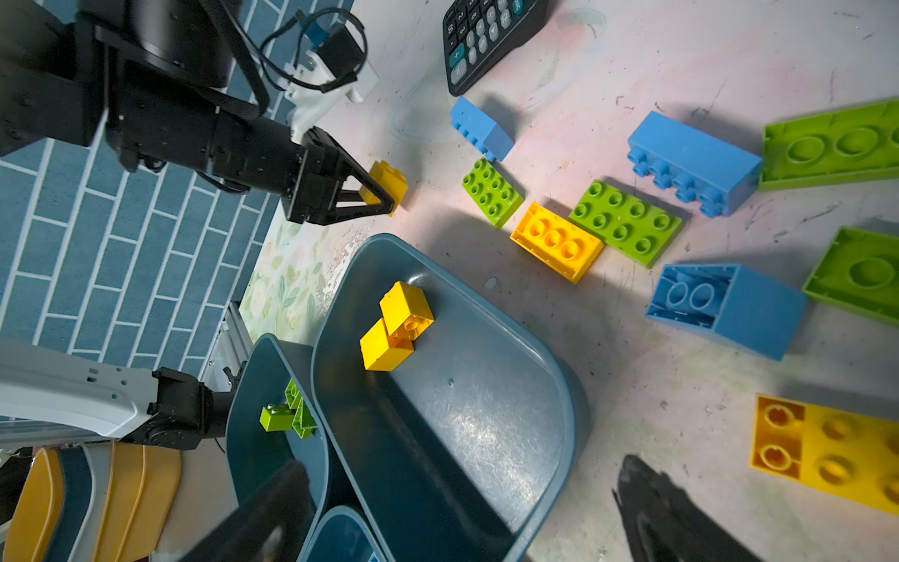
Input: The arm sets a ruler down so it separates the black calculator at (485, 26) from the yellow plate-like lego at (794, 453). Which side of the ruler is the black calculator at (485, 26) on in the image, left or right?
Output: left
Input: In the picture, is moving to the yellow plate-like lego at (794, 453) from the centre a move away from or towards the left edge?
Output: away from
